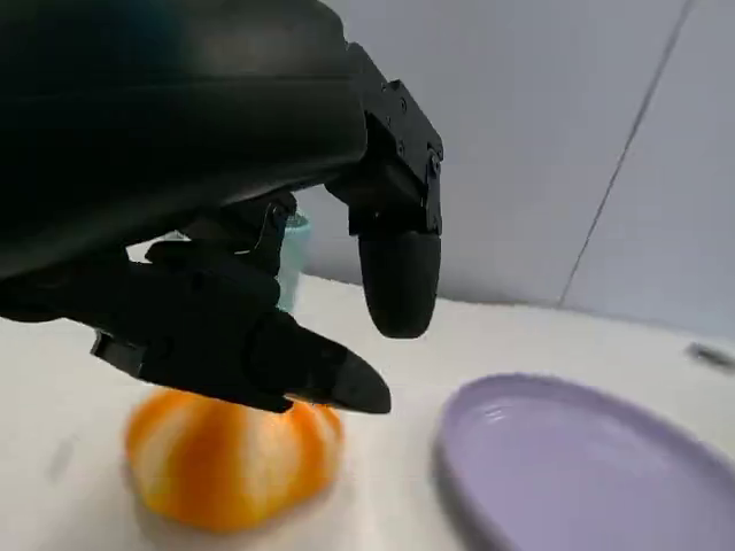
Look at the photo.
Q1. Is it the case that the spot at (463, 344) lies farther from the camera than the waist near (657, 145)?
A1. I can't tell, because I don't see any waist.

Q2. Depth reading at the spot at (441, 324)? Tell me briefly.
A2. 48.1 cm or so.

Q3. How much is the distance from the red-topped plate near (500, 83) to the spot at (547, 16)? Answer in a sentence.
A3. The camera can't see the red-topped plate from here.

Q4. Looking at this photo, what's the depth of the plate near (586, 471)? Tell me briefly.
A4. 29.6 cm, roughly.

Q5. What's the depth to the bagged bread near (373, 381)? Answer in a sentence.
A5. I can't find the bagged bread in this picture.

